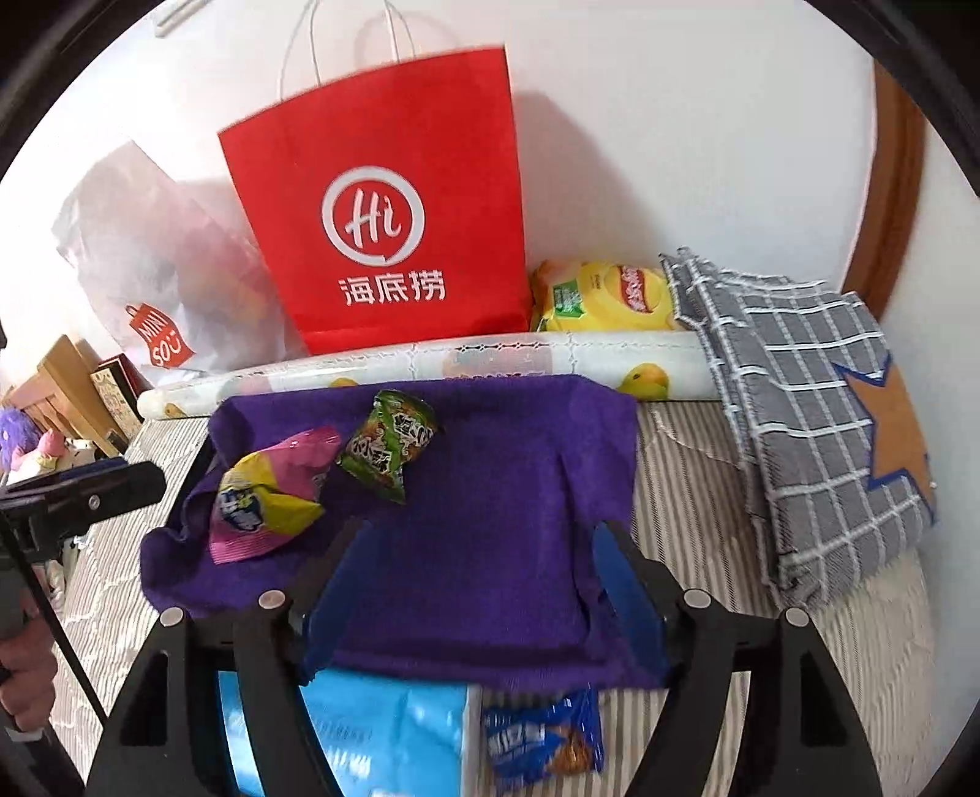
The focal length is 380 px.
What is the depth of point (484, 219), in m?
0.236
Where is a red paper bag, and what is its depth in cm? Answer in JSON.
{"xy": [379, 186], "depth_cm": 22.1}
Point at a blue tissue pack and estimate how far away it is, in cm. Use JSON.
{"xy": [389, 737], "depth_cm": 11.1}
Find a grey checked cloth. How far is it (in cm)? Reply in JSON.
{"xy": [777, 338], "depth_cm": 25.5}
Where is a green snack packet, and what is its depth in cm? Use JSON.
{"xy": [399, 427], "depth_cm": 25.1}
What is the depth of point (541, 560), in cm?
21.4
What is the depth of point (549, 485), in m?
0.245
